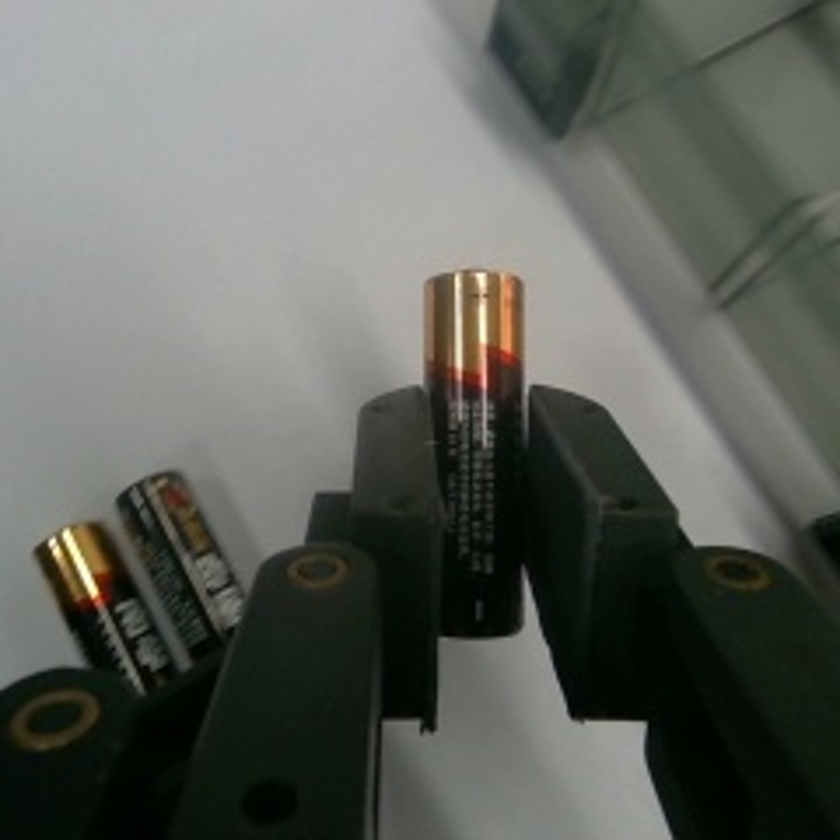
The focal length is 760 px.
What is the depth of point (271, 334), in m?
0.160
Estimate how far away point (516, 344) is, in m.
0.095
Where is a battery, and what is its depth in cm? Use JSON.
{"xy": [474, 449], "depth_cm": 9.3}
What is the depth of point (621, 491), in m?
0.075
